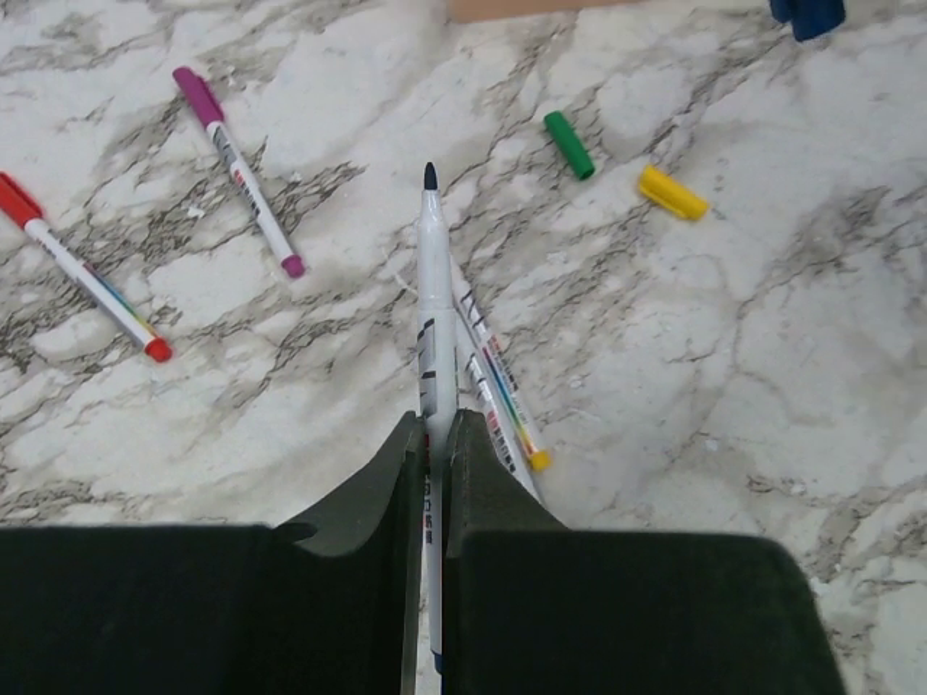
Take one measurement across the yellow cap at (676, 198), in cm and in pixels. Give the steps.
Actual span ≈ 4.0 cm
Opposite edges: (640, 175), (702, 215)
Span in pixels = √((702 - 640)² + (215 - 175)²) = 74 px
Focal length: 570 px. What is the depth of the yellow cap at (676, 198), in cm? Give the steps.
Depth = focal length × actual span / span in pixels = 570 × 4.0 / 74 = 30.8 cm
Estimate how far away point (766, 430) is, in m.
0.282
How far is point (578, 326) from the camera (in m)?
0.292
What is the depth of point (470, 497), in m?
0.089
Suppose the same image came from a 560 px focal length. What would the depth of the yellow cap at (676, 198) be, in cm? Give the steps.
Depth = focal length × actual span / span in pixels = 560 × 4.0 / 74 = 30.3 cm
